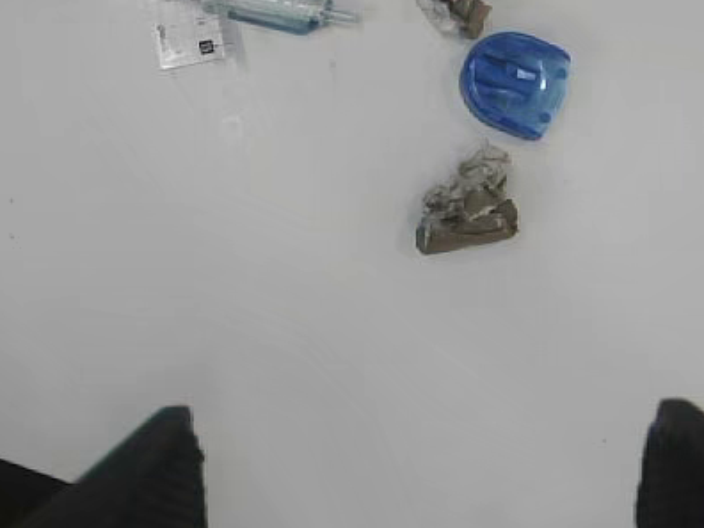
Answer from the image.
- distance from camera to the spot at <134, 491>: 0.10 m.
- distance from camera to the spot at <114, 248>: 0.36 m.
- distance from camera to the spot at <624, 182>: 0.34 m.
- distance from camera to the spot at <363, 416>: 0.35 m.
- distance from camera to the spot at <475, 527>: 0.35 m.
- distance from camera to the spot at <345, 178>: 0.35 m.
